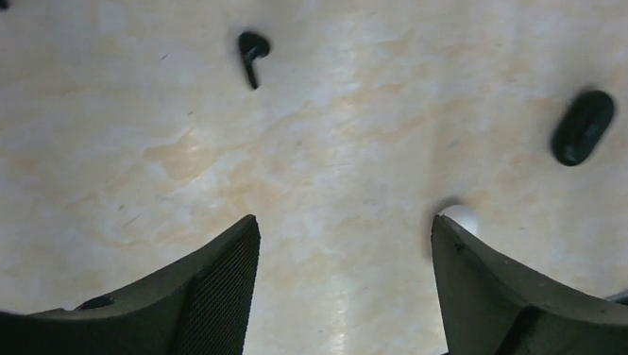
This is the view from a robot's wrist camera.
From where this photo was taken, how far away is the point at (369, 102)?
A) 415 millimeters B) 267 millimeters
Answer: B)
Along the viewing direction, how far away is the point at (490, 136)?
A) 448 millimeters B) 312 millimeters C) 645 millimeters
Answer: B)
How far does the camera sit from the point at (312, 110)?
A) 257 millimeters B) 132 millimeters
Answer: A)
Any idea how far the point at (490, 136) is from the point at (200, 92)?
A) 140 millimeters B) 218 millimeters
Answer: B)
Out of the point at (180, 92) and the point at (411, 177), which is closer in?
A) the point at (411, 177) B) the point at (180, 92)
Answer: B)
Let me check the distance from the point at (173, 49) to the point at (369, 102).
A) 122 millimeters B) 11 millimeters C) 55 millimeters D) 25 millimeters
Answer: A)
